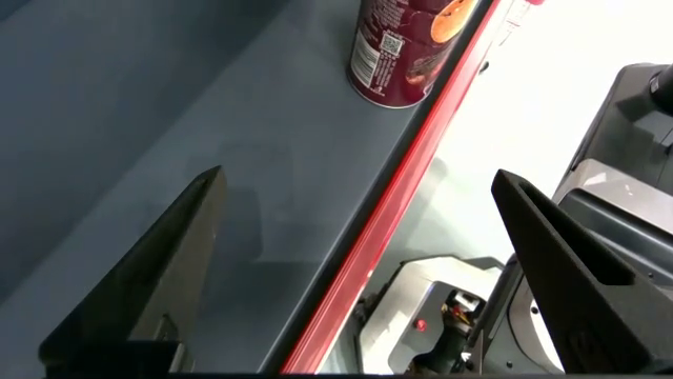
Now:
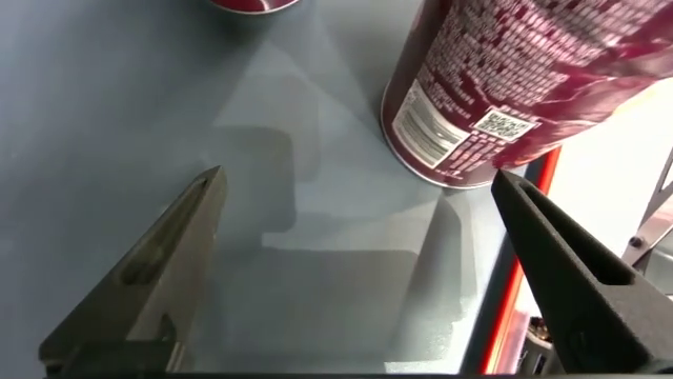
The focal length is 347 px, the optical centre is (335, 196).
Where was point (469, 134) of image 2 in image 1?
[379, 53]
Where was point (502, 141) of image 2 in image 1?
[393, 56]
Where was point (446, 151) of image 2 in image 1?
[372, 69]
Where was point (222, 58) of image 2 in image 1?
[258, 22]
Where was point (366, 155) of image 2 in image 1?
[333, 81]
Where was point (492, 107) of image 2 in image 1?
[384, 31]
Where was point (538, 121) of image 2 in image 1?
[403, 39]
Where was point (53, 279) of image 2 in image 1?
[146, 117]
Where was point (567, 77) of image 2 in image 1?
[403, 10]
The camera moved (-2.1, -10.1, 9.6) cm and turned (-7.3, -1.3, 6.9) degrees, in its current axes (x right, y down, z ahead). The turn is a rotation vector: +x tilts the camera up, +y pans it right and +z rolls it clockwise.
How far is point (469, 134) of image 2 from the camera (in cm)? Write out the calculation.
In image 1: (379, 53)
Lens distortion: small
With the camera's turn undone = (379, 53) rotated by (7.3, 1.3, -6.9) degrees = (369, -7)
Parallax in y = -7 - 134 = -141 px
Pixels from centre = -7 - 196 = -203 px
Depth = (focal length × move down - pixels from centre × move ahead) / parallax = (347 × (-10.1) - (-203) × 9.6) / (-141) = (-3504.7 - (-1948.8)) / (-141) = -1555.9 / (-141) = 11.0 cm
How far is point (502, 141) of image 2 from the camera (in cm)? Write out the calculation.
In image 1: (393, 56)
Lens distortion: small
With the camera's turn undone = (393, 56) rotated by (7.3, 1.3, -6.9) degrees = (384, -6)
Parallax in y = -6 - 141 = -147 px
Pixels from centre = -6 - 196 = -202 px
Depth = (focal length × move down - pixels from centre × move ahead) / parallax = (347 × (-10.1) - (-202) × 9.6) / (-147) = (-3504.7 - (-1939.2)) / (-147) = -1565.5 / (-147) = 10.6 cm
